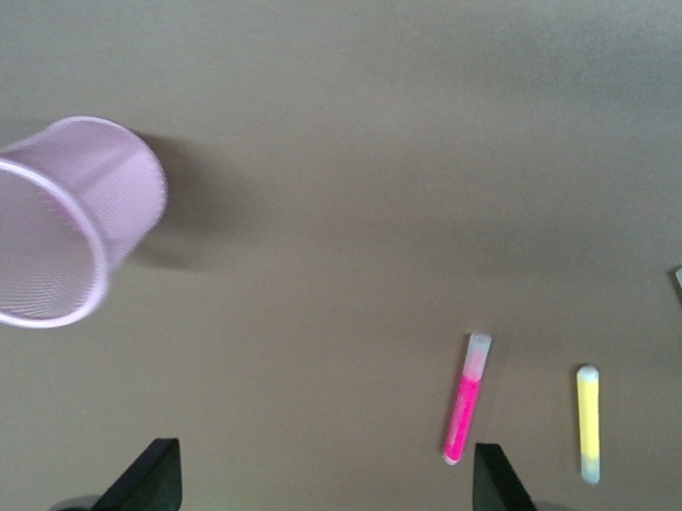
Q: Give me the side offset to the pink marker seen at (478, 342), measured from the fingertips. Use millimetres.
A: Looks like 100 mm right.
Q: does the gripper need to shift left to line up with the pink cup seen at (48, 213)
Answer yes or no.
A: Yes.
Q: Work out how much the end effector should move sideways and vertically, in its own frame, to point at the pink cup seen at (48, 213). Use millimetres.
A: Move the gripper 187 mm left and 93 mm up.
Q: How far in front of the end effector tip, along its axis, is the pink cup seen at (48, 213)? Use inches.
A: Approx. 6.2 in.
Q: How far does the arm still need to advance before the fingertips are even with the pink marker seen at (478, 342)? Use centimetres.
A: Still 21.1 cm.
